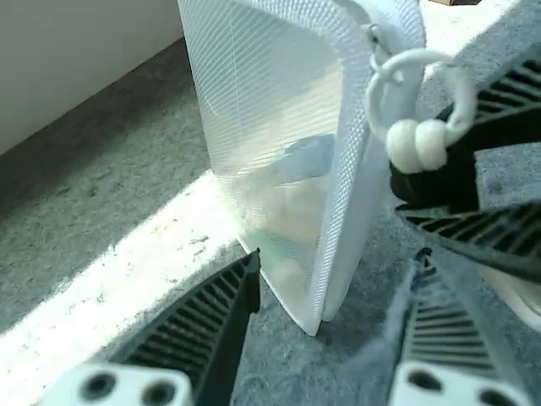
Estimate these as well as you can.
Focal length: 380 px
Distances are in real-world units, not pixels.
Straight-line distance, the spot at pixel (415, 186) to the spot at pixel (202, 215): 10.8 in.
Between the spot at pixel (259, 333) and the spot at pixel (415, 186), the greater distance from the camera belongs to the spot at pixel (259, 333).
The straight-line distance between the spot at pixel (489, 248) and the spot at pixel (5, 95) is 18.3 in.
